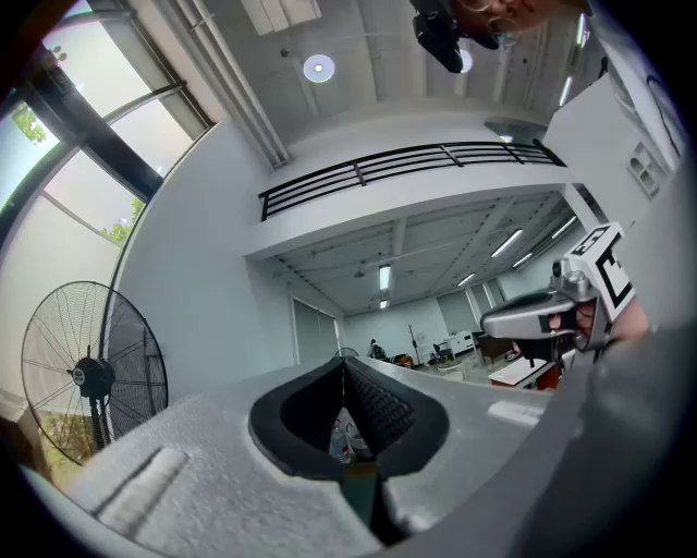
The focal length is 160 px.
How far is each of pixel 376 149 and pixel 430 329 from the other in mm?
5724

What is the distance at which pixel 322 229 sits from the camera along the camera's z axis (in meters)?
1.76

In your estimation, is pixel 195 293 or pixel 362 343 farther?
pixel 362 343

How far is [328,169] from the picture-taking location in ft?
7.62

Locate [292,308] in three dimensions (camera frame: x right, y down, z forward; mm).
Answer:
(-924, 562, 2754)

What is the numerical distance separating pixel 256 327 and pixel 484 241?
500.3 cm

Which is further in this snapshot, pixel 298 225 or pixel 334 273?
pixel 334 273

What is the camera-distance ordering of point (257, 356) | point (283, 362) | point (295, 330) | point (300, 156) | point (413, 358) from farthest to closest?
point (413, 358) > point (300, 156) > point (295, 330) > point (283, 362) > point (257, 356)

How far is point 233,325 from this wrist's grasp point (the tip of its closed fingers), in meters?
1.80

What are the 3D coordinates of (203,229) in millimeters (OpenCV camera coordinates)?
(-1398, -466, 1284)

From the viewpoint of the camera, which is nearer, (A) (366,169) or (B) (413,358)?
(A) (366,169)

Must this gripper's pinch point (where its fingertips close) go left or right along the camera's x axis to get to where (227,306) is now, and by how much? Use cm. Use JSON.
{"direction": "left", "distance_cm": 118.5}

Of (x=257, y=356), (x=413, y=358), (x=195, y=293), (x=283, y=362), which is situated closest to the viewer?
(x=195, y=293)

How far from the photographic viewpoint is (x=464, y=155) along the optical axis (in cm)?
195.2

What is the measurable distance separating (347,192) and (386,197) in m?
0.47

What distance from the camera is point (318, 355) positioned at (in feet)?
12.10

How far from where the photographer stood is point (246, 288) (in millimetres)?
1793

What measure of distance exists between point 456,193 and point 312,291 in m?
3.31

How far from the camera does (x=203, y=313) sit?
1.12 metres

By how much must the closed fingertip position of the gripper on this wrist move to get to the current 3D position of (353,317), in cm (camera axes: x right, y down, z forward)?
(28.3, 147.8, 590.7)

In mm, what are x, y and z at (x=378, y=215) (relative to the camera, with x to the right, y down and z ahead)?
(357, -670, 1707)

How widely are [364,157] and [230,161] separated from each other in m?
2.00

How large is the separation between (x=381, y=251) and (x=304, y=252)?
4.423 feet

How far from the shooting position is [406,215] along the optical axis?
176.5 cm

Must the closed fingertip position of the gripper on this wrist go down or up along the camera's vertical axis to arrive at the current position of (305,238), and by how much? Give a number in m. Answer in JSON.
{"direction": "up", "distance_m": 0.497}

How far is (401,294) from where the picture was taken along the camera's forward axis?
565.4 cm

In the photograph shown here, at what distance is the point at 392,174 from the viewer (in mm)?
2038
